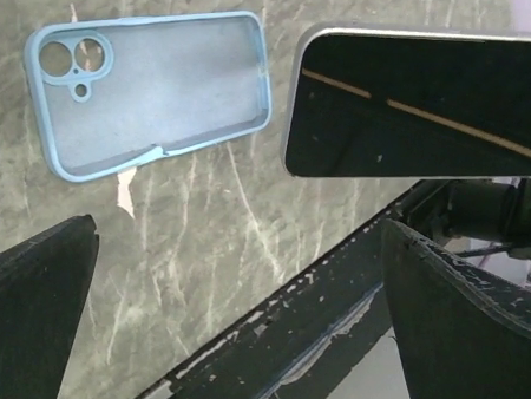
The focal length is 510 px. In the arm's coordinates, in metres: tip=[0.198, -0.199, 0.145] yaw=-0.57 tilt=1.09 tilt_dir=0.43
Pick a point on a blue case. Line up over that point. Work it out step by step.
Blue case: at (152, 90)
Where the gripper would land: (38, 192)
Offset right in the image: about 0.060 m
Offset up in the image: about 0.054 m
Image right, in the arm's axes = (cos(yaw), sin(yaw)) = (cos(-0.57), sin(-0.57)) = (0.842, -0.540)
Image up, in the arm's axes = (-sin(yaw), cos(yaw)) = (0.540, 0.842)
Move = offset right * image right + offset up * image up = 0.060 * (0.842, -0.540) + 0.054 * (0.540, 0.842) = (0.080, 0.013) m
Goal = tip + move = (0.198, -0.199) + (0.080, 0.013) = (0.278, -0.186) m
Length of the move = sqrt(0.080^2 + 0.013^2) = 0.081 m
Already lined up (within 0.02 m)? 0.081 >= 0.02, so no
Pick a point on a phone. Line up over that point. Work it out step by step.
Phone: at (423, 104)
Where the gripper would land: (38, 192)
Offset right in the image: about 0.100 m
Offset up in the image: about 0.043 m
Image right, in the arm's axes = (cos(yaw), sin(yaw)) = (cos(-0.57), sin(-0.57)) = (0.842, -0.540)
Image up, in the arm's axes = (-sin(yaw), cos(yaw)) = (0.540, 0.842)
Move = offset right * image right + offset up * image up = 0.100 * (0.842, -0.540) + 0.043 * (0.540, 0.842) = (0.107, -0.018) m
Goal = tip + move = (0.198, -0.199) + (0.107, -0.018) = (0.305, -0.217) m
Length of the move = sqrt(0.107^2 + (-0.018)^2) = 0.109 m
Already lined up (within 0.02 m)? 0.109 >= 0.02, so no
